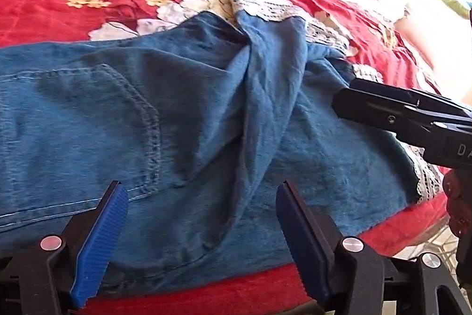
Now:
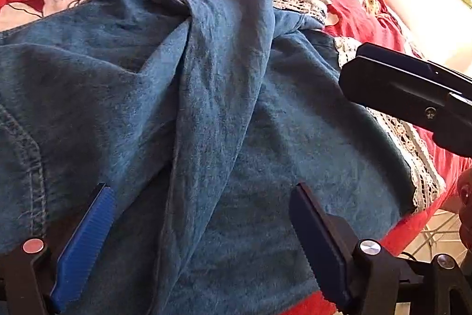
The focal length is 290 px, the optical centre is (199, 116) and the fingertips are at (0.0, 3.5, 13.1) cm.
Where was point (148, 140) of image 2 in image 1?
[227, 118]
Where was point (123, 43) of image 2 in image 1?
[203, 58]
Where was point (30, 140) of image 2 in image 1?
[152, 108]
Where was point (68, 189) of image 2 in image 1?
[177, 142]
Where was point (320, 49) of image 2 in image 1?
[341, 72]
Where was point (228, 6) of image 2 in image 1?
[273, 38]
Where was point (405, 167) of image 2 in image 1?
[409, 161]
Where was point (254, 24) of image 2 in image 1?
[293, 51]
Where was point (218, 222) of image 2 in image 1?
[270, 177]
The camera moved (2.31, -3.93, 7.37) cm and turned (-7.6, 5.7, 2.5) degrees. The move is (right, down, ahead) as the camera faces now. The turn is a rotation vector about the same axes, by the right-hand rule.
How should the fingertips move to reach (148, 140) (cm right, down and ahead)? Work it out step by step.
Same point in image 1: (227, 118)
Lens distortion: small
Corrected for the turn = (227, 118) rotated by (7.6, -5.7, -2.5) degrees = (197, 79)
Shift in y = 79 - 140 = -61 px
Pixels from centre = 79 - 116 = -37 px
Depth = (focal length * move down - pixels from centre * move ahead) / shift = (290 * (-3.93) - (-37) * 7.37) / (-61) = (-1139.7 - (-272.69)) / (-61) = -867.01 / (-61) = 14.2 cm
Right of the camera = (x - centre x) * depth / focal length = (148 - 199) * 14.2 / 290 = -2.5 cm
Down from the camera = (y - centre y) * depth / focal length = (140 - 116) * 14.2 / 290 = 1.2 cm
Offset = (right, down, depth) - fingertips = (-2.5, 1.2, 14.2) - (0.0, 3.5, 13.1) = (-2.5, -2.3, 1.1) cm
Between the fingers? no
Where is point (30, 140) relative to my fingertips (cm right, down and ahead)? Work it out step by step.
Same point in image 1: (152, 108)
Lens distortion: too large to triangulate
Estimated depth ~ 11.1 cm
Right of the camera ~ -7.4 cm
Down from the camera ~ 1.1 cm
Offset = (right, down, depth) - fingertips = (-7.4, 1.1, 11.1) - (0.0, 3.5, 13.1) = (-7.4, -2.4, -2.0) cm
Between the fingers? no
